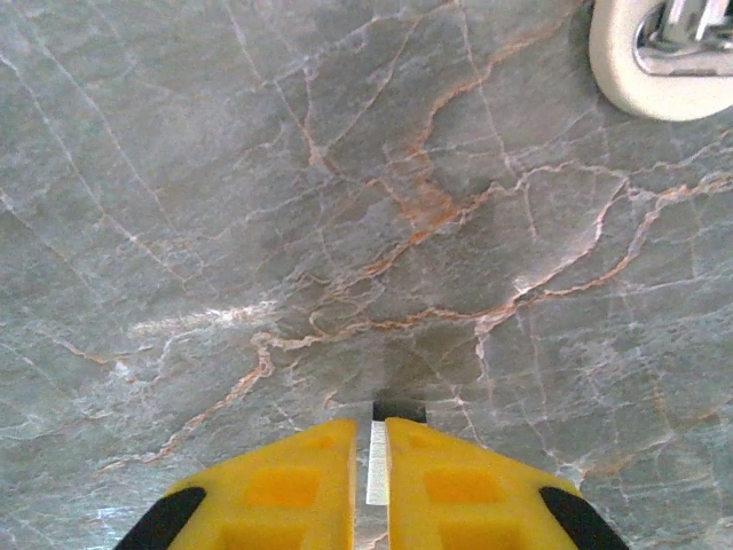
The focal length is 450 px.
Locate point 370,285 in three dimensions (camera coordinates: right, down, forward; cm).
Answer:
(0.0, 0.3, 9.2)

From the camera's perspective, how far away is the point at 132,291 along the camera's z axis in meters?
0.09

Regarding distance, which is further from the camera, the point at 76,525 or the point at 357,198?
the point at 76,525

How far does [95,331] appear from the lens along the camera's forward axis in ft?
0.32

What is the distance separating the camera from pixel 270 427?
4.25 inches

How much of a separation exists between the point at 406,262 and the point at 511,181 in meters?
0.03

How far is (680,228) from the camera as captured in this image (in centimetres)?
8.6

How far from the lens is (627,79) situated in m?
0.07

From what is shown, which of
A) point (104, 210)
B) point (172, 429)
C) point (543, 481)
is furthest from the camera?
point (172, 429)

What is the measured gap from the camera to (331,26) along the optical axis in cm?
7.3

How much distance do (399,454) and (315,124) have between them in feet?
0.19

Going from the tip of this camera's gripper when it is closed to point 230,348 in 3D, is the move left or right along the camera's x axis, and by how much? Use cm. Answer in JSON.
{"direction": "left", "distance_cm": 3.1}

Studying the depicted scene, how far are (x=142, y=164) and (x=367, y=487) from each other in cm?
9.2

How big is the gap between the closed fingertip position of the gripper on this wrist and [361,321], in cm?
2.5

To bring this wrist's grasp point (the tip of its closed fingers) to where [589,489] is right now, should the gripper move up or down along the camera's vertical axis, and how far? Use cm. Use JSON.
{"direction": "down", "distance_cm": 2.1}

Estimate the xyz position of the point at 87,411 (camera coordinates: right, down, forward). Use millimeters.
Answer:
(-69, 34, 107)

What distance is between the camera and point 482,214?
0.09 m

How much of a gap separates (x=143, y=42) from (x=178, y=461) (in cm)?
9.6

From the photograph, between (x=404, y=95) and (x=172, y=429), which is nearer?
(x=404, y=95)

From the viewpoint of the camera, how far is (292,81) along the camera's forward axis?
0.08m

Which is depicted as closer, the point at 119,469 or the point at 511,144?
the point at 511,144

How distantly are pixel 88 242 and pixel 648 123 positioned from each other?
0.11 m

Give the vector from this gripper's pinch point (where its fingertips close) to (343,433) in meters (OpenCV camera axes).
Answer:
(-0.006, -0.005, -0.012)

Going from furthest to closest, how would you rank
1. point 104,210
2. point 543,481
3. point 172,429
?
1. point 172,429
2. point 104,210
3. point 543,481

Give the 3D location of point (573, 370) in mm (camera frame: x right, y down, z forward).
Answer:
(45, 22, 99)

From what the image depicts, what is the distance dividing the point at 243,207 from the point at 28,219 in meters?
0.04

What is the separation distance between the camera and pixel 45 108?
0.260 feet
